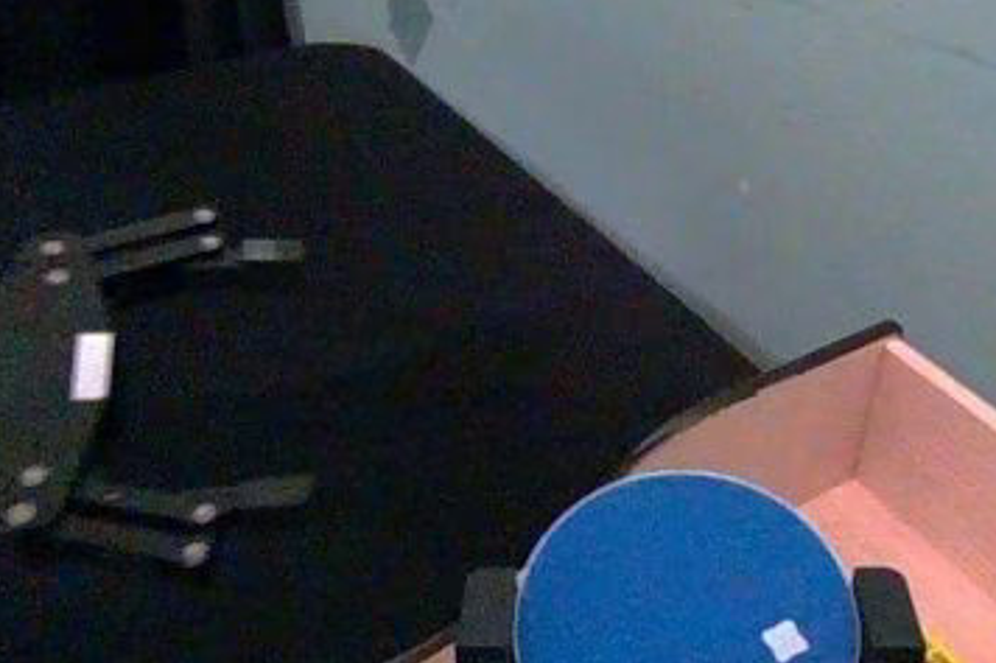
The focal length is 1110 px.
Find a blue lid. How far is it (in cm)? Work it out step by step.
Position in the image: (686, 619)
Opposite edges: (516, 635), (857, 635)
Size in pixels = 857 - 516 = 341 px
Physical size ≈ 4.7 cm
Distance from the camera = focal length × physical size / size in pixels = 1110 × 4.7 / 341 = 15.3 cm
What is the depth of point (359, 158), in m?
0.656
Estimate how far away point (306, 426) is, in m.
0.467
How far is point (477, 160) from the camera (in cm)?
66.0
